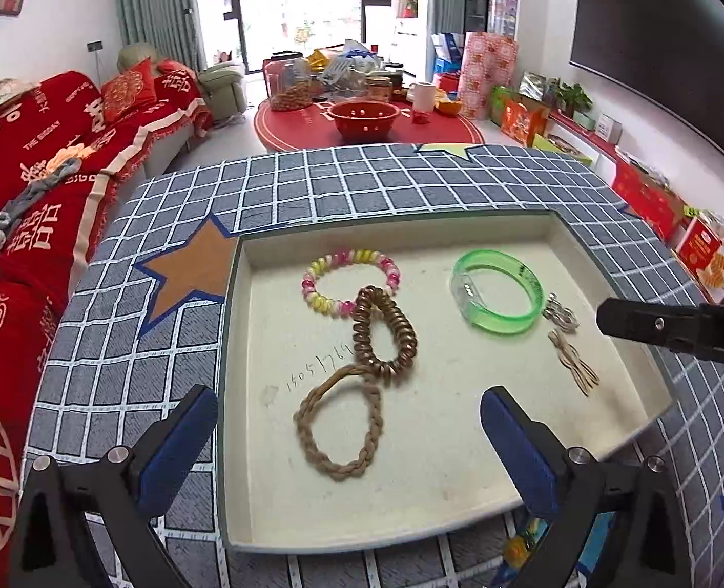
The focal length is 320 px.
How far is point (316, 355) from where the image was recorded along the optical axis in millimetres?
197

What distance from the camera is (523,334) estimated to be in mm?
206

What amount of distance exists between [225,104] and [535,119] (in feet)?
7.302

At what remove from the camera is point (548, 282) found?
242mm

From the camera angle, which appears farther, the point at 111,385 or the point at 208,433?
the point at 111,385

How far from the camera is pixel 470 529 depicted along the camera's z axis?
0.127 metres

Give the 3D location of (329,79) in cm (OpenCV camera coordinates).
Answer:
(-11.5, -83.0, 101.4)

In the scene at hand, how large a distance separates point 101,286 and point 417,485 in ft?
1.083

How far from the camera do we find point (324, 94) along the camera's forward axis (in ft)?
3.482

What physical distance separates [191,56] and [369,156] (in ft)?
10.319

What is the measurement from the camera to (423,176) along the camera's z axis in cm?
35.8

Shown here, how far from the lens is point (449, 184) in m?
0.349

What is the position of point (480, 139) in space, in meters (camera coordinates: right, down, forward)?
(0.339, -0.439, 0.777)

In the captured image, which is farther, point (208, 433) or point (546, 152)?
point (546, 152)

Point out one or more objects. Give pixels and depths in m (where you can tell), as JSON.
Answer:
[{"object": "braided band", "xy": [340, 427]}, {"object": "shallow tray", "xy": [236, 335], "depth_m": 0.187}, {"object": "coil tie", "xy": [383, 333]}, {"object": "bead bracelet", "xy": [349, 278]}]

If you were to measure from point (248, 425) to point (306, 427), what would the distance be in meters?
0.036

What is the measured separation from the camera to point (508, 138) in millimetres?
1971

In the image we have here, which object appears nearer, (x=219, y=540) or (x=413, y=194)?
(x=219, y=540)
